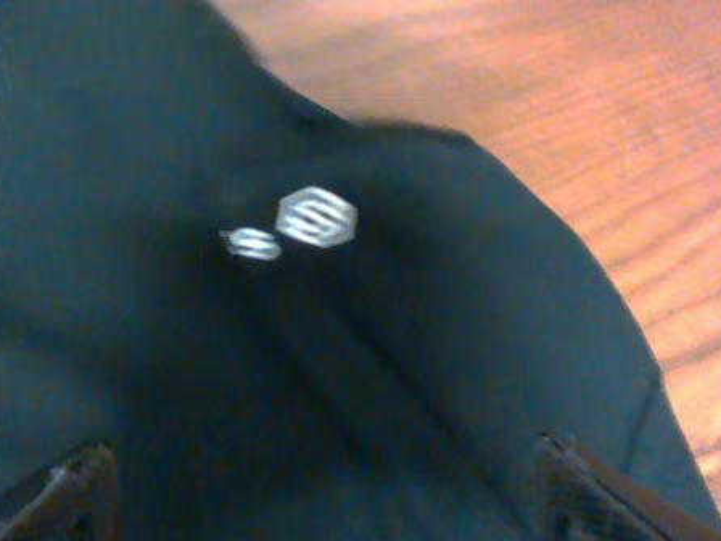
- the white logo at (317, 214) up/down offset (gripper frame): up by 23 mm
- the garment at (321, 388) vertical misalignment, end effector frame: down by 22 mm
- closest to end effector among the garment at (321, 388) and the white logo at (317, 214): the garment
